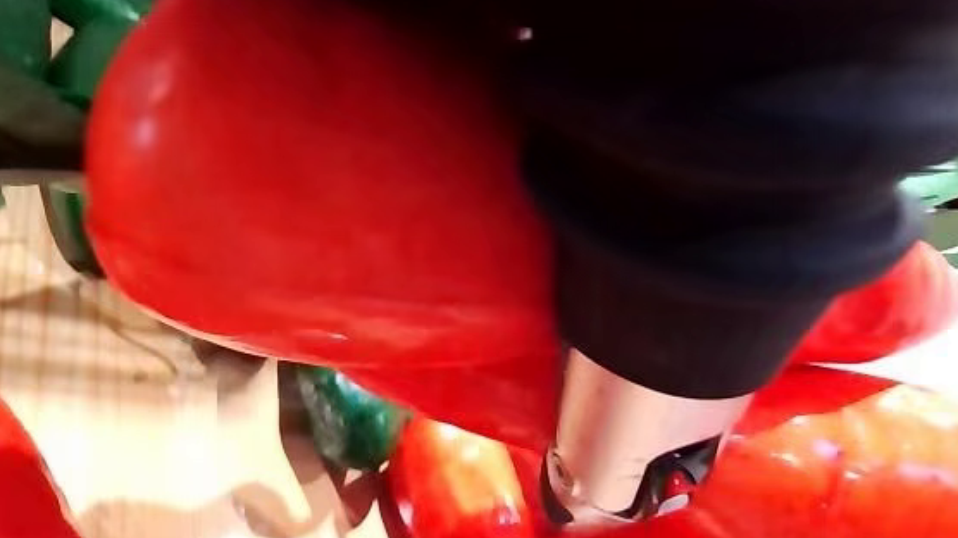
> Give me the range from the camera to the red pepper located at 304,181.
The depth is 68 millimetres.
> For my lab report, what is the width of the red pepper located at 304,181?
I'd estimate 65 millimetres.
